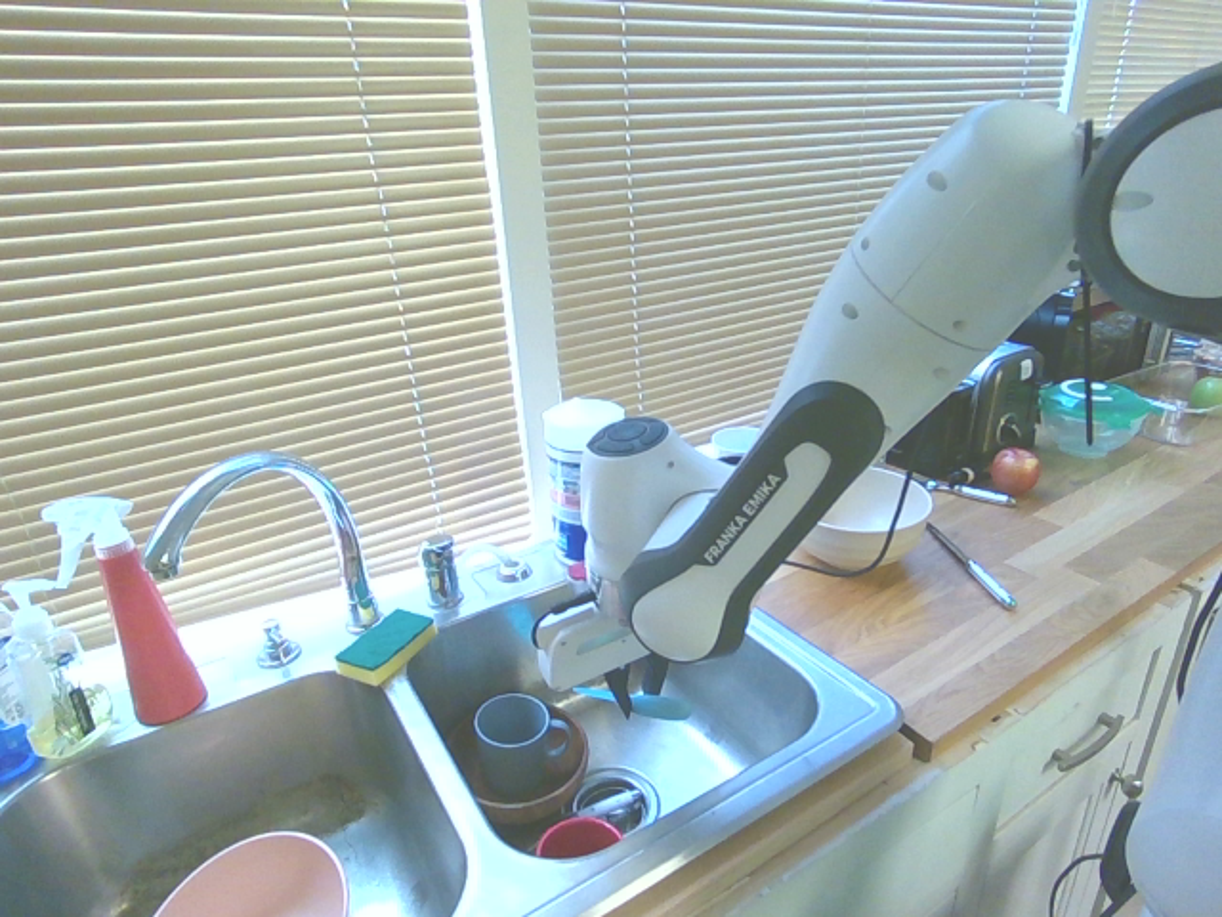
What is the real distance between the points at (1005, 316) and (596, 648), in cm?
45.4
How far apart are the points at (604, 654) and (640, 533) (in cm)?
15.5
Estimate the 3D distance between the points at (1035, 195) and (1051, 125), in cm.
3.6
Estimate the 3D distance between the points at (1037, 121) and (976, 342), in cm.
11.8
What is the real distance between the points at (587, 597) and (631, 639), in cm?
7.1
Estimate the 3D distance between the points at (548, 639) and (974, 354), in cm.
42.9
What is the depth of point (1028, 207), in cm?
37.9
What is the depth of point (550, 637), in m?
0.69
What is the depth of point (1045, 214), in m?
0.38
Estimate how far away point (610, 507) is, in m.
0.62
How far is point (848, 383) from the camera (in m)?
0.44
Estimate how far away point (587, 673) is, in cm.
72.0
